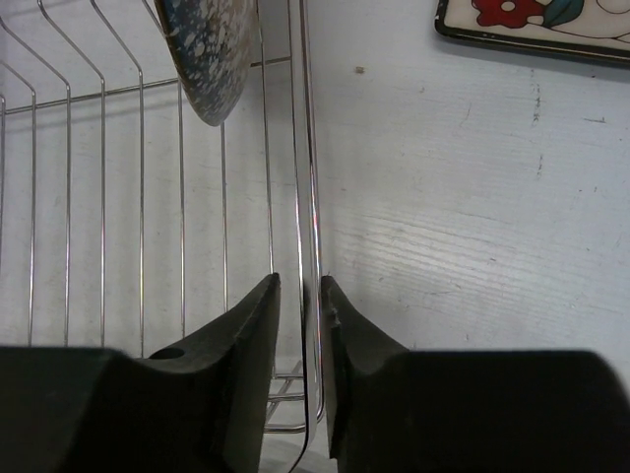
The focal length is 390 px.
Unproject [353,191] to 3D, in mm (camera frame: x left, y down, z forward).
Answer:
(-25, -33, 249)

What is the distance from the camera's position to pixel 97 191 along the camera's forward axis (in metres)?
0.295

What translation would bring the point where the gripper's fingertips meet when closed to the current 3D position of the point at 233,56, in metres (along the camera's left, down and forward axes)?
(0.023, -0.083, -0.013)

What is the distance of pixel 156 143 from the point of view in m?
0.287

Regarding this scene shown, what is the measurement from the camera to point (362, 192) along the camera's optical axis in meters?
0.247

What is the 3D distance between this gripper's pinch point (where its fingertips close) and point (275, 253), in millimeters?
109

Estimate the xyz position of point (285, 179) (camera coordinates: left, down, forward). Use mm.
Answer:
(20, -42, 260)

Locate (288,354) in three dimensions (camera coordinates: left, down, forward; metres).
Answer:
(0.017, 0.071, 0.246)

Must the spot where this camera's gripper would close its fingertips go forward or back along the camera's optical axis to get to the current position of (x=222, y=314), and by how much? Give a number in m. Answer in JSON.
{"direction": "back", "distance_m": 0.049}

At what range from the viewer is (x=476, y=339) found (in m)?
0.222

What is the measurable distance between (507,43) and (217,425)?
0.246m

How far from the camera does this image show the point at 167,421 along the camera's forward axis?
5.3cm

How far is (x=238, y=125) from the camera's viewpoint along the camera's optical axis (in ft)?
0.893

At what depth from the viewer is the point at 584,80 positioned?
22.4 centimetres

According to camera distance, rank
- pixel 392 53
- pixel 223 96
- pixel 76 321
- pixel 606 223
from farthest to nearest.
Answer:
pixel 76 321 > pixel 392 53 > pixel 606 223 > pixel 223 96

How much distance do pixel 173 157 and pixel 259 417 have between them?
0.706ft

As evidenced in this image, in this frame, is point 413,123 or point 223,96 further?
point 413,123

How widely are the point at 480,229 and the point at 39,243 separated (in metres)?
0.325

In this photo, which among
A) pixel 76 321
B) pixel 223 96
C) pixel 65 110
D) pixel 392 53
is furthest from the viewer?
pixel 65 110

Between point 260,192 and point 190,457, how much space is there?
214mm

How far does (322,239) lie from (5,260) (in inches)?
10.33

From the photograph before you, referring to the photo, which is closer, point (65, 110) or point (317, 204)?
point (317, 204)

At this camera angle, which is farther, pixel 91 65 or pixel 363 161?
pixel 91 65

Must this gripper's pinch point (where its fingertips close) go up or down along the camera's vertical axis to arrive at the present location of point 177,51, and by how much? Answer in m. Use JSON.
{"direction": "up", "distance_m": 0.066}

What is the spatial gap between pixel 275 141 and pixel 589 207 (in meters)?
0.195

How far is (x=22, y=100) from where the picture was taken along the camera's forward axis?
12.74 inches

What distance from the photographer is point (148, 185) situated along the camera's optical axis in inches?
11.20
